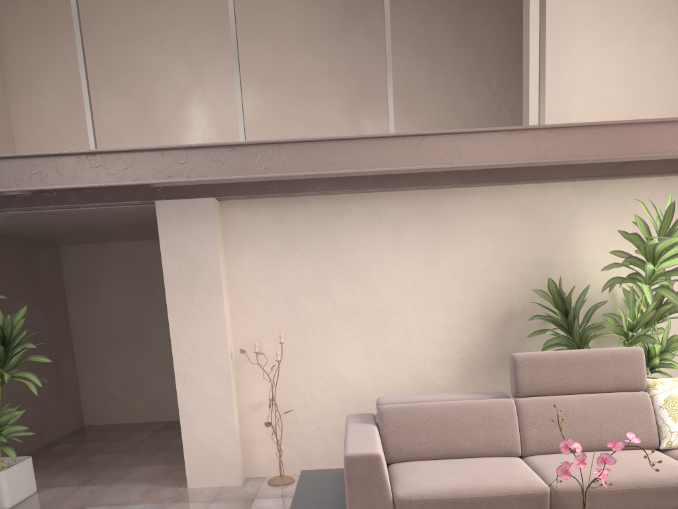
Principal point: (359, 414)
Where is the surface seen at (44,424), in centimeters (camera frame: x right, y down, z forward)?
(-320, 10, 611)

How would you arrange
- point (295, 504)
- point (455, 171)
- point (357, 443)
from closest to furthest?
point (357, 443) < point (295, 504) < point (455, 171)

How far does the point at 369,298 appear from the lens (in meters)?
4.35

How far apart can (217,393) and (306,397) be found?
2.13ft

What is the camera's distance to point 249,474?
4612 mm

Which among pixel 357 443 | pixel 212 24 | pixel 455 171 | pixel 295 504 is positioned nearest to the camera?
pixel 357 443

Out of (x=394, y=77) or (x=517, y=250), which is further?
(x=394, y=77)

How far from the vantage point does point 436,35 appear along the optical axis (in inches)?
222

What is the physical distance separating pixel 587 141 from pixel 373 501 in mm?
2429

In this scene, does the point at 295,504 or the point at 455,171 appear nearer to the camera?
the point at 295,504

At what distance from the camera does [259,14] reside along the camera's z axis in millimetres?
5610

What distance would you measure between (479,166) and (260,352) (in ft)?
6.34

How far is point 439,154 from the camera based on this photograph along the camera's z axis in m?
3.49

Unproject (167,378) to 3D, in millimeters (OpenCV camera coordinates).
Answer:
(-2197, -415, 6884)

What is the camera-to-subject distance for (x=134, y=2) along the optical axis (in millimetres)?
5586

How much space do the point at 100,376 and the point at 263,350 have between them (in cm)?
333

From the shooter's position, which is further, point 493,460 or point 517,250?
point 517,250

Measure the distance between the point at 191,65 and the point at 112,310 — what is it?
2655mm

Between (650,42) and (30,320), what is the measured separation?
5.79 m

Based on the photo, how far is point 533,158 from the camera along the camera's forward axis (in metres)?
3.50

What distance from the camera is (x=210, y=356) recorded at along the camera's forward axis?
424 centimetres

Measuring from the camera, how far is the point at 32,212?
167 inches

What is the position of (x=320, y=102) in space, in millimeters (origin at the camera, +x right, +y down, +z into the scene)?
(-377, -2999, 5763)
